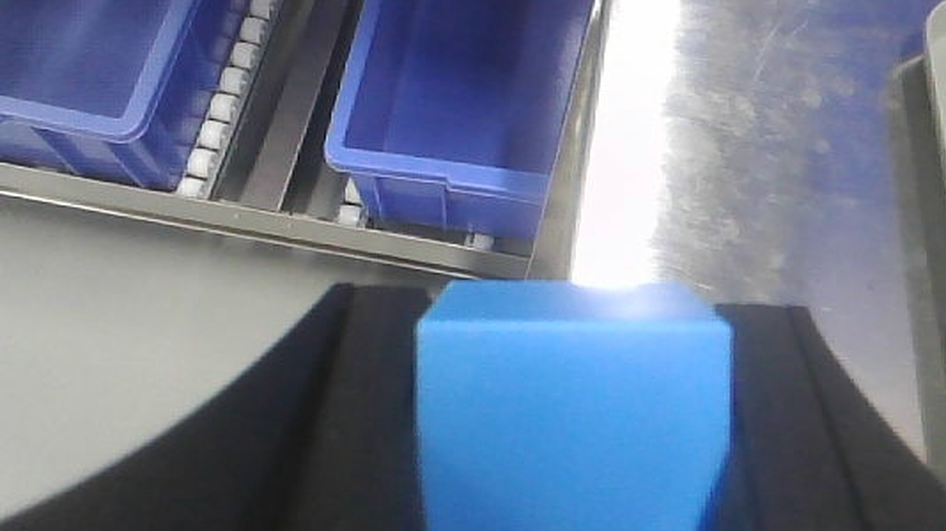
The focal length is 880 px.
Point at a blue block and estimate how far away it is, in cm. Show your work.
Pixel: (573, 404)
Edge pixels: (420, 457), (724, 459)
Apparent size = sqrt((724 - 420)^2 + (459 - 457)^2) = 304 px
True size ≈ 3.1 cm
Distance from the camera = focal length * true size / apparent size = 880 * 3.1 / 304 = 9.0 cm
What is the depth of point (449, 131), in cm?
92.4
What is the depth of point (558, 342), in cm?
8.9
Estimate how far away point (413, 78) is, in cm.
95.5
